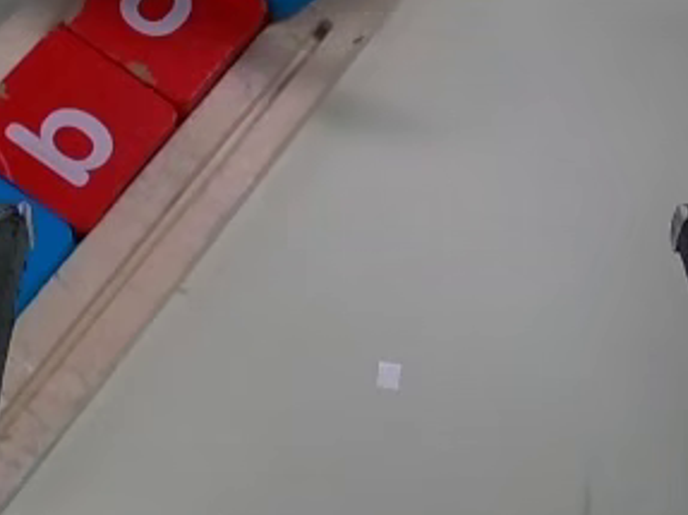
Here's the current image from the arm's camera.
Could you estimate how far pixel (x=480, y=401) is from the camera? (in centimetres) 18.2 centimetres
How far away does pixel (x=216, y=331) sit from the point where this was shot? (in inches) 6.9 inches
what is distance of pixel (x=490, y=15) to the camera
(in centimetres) 21.2 centimetres
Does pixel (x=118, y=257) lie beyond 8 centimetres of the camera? yes
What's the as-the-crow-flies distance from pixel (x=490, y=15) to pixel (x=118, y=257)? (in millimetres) 99 millimetres
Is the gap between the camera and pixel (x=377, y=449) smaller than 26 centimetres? yes
